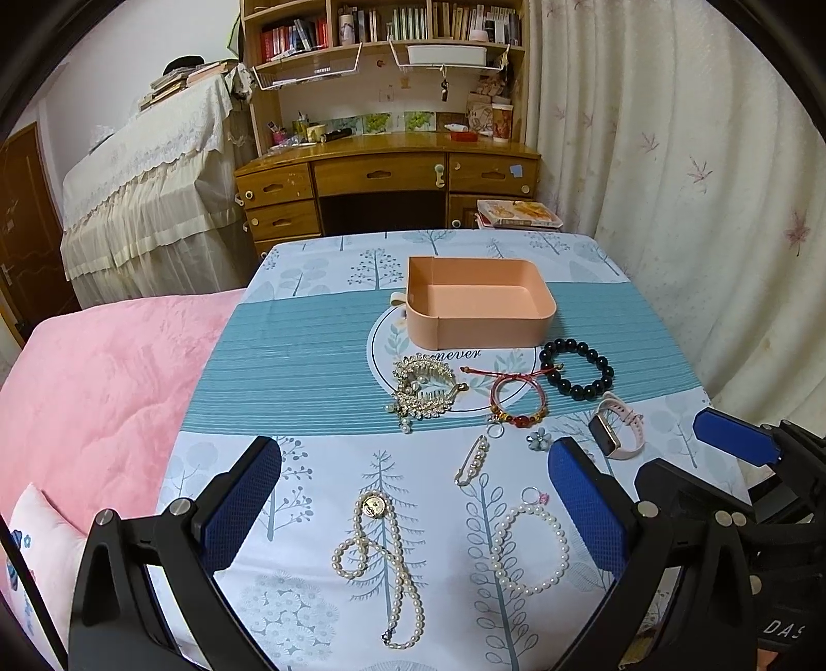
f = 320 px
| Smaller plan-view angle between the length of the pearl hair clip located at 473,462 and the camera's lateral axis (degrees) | 59 |
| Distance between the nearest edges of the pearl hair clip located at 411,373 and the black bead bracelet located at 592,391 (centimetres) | 9.0 |
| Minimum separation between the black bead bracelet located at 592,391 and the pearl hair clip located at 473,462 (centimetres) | 10.1 |
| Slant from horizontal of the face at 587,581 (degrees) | 0 |
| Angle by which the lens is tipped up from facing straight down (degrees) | 46 |
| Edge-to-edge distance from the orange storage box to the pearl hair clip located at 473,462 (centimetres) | 11.1 |
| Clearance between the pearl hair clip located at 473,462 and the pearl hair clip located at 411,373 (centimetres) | 4.5 |
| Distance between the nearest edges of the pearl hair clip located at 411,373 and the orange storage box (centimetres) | 1.1 |
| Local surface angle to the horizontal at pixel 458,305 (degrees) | 1 |
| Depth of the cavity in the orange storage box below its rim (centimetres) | 4.5 |
